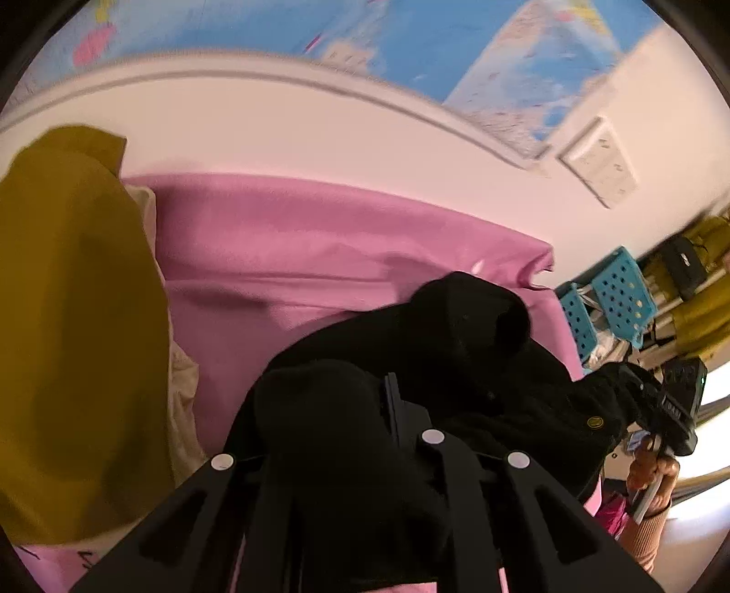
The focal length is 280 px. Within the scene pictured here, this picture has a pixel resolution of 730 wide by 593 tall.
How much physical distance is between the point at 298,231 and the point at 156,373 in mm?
185

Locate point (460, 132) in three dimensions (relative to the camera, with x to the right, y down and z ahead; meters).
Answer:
(0.085, -0.163, 0.203)

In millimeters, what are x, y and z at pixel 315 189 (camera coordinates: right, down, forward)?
(-44, -110, 229)

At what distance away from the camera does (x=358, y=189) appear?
249mm

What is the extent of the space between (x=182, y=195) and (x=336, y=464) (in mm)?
223

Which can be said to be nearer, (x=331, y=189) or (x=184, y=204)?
(x=184, y=204)

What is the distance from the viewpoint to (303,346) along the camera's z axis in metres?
0.203

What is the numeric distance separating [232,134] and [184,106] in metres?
0.046

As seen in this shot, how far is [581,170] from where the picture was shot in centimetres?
26.0

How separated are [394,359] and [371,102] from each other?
0.199 meters

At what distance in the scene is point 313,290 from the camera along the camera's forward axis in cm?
23.8

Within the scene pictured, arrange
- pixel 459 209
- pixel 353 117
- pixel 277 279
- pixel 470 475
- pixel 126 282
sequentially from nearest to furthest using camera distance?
pixel 470 475, pixel 126 282, pixel 353 117, pixel 277 279, pixel 459 209

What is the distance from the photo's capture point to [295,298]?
22.7 cm

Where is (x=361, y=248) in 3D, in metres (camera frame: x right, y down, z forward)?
(-0.004, -0.069, 0.289)

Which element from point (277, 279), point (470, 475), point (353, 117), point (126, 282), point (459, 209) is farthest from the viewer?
point (459, 209)

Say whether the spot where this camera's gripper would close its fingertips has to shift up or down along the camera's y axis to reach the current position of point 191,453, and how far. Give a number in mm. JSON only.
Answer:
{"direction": "down", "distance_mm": 44}

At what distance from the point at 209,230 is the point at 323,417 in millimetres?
206

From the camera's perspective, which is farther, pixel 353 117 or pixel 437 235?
pixel 437 235

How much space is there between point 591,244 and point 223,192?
72.2cm

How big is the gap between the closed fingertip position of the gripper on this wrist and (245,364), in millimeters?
102

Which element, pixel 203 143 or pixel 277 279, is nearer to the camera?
pixel 203 143

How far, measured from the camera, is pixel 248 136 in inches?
6.45

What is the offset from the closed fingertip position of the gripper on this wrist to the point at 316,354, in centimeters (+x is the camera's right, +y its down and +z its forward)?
(-3.5, -0.5, 6.9)

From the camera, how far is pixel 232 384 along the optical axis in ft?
0.577

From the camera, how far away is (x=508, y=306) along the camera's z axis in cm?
29.2

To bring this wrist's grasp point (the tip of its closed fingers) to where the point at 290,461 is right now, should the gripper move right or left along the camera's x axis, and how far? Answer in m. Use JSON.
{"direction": "left", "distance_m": 0.020}

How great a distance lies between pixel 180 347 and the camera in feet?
0.520
